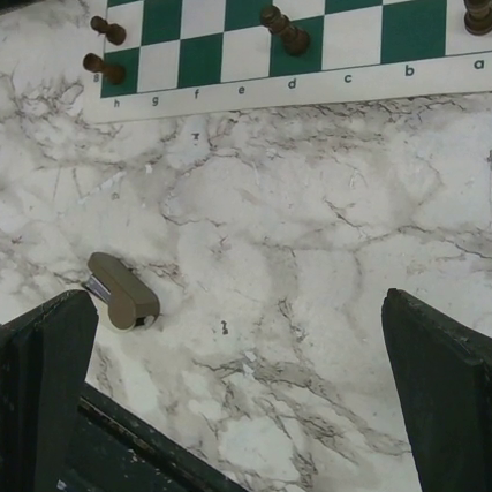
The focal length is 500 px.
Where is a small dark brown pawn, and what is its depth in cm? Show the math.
Location: (113, 72)
Opposite edges: (85, 58), (124, 78)
Apparent size = √((124 - 85)² + (78 - 58)²) = 44 px
Physical size ≈ 3.2 cm
Depth = focal length × physical size / apparent size = 500 × 3.2 / 44 = 36.4 cm
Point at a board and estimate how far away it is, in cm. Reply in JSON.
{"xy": [375, 5], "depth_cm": 30.4}
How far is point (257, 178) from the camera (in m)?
0.336
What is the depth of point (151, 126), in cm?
37.8
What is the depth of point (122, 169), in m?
0.389
